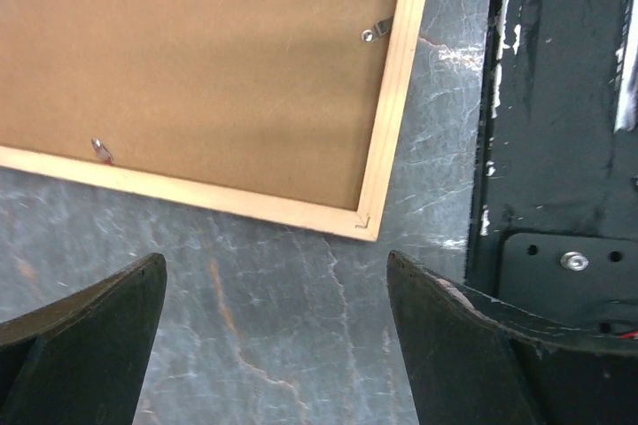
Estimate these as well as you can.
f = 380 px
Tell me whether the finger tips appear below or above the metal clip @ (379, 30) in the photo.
below
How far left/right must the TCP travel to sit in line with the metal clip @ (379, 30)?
6 cm to the right
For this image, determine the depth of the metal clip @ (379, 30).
22 cm
